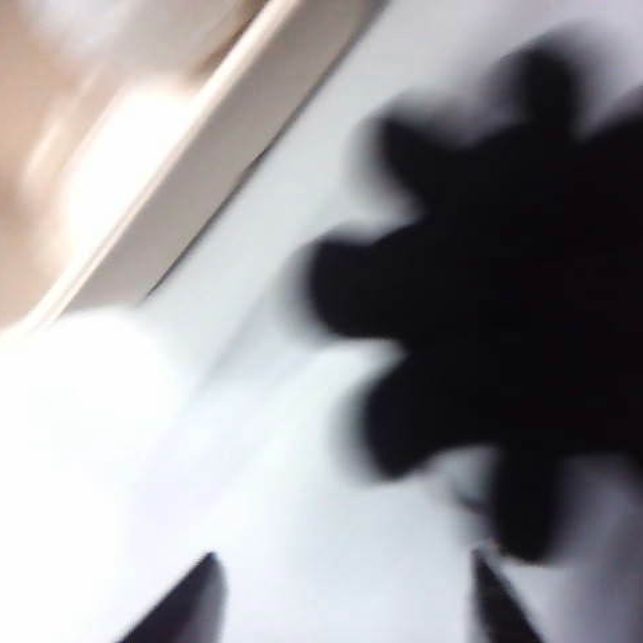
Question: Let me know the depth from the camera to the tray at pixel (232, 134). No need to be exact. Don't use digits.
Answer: one hundred sixty millimetres

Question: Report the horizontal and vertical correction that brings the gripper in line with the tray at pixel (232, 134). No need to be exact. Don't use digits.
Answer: thirty-seven millimetres to the left and thirty-nine millimetres up

